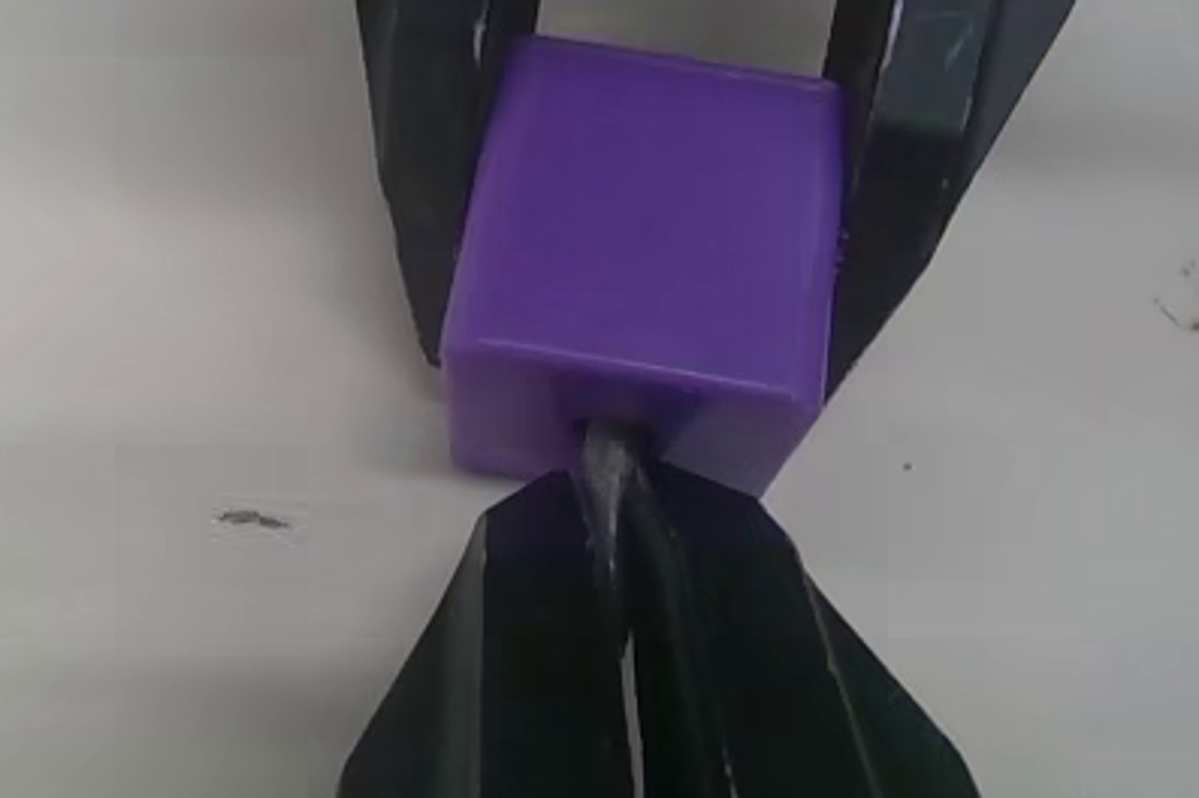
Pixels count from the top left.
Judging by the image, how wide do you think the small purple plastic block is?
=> roughly 2.9 centimeters
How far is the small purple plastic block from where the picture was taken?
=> roughly 9.4 centimeters
